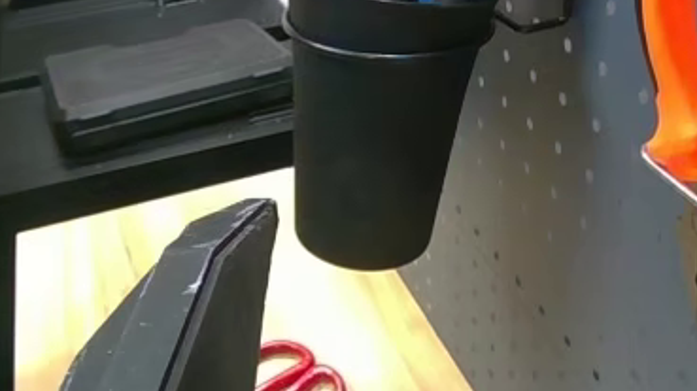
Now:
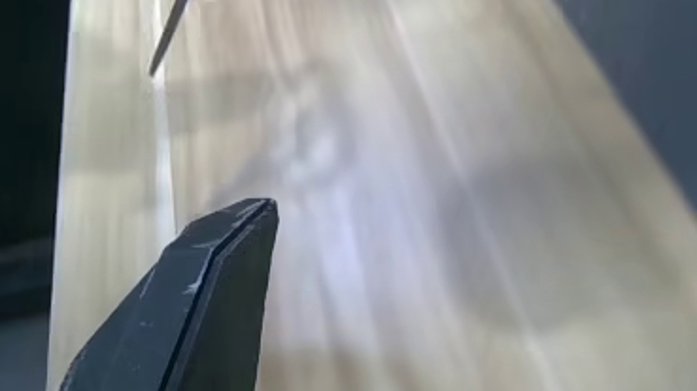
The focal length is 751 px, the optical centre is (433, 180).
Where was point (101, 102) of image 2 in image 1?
[45, 381]
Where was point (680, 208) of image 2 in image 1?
out of view
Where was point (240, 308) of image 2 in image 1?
on the gripper
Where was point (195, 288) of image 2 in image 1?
on the gripper
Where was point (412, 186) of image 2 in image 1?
out of view
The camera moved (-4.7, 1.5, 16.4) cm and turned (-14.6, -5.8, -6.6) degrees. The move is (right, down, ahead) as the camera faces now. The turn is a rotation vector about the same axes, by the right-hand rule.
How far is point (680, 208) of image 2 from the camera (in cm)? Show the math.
In image 1: out of view, so can't triangulate
Estimated depth ≈ 36.2 cm
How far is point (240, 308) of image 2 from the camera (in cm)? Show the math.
In image 1: it moves with the camera, so can't triangulate
Estimated depth ≈ 10.6 cm
